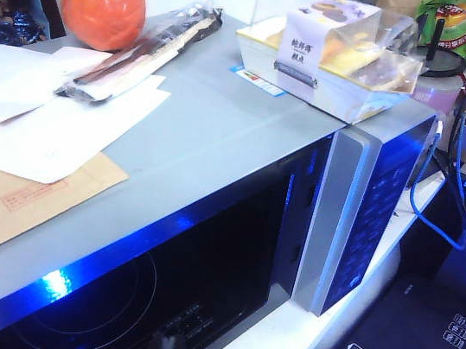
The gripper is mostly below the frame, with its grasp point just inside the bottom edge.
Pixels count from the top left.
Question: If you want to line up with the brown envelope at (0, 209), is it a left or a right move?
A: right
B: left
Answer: B

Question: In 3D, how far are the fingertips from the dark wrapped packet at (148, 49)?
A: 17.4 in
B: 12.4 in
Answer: B

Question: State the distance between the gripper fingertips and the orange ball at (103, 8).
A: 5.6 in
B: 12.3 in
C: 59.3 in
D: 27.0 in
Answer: B

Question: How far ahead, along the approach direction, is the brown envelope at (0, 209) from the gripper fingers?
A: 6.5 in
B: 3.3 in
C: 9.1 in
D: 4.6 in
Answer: D

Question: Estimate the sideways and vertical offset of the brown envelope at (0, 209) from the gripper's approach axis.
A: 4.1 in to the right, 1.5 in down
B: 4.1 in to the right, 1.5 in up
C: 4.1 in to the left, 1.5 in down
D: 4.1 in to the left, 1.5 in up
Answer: C

